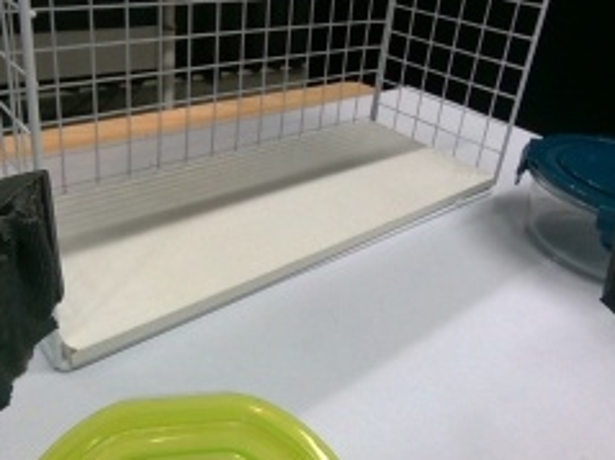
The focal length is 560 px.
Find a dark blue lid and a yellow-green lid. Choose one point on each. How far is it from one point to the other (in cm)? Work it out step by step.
Dark blue lid: at (611, 188), depth ≈ 39.2 cm
Yellow-green lid: at (186, 443), depth ≈ 18.3 cm
Offset in the image plane ≈ 27.7 cm
Depth offset = 39.2 - 18.3 = 20.9 cm
Distance = √(offset in the image plane² + depth offset²) = √(27.7² + 20.9²) = 34.7 cm
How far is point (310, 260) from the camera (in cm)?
37.1
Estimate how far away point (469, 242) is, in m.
0.43
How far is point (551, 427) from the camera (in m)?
0.28
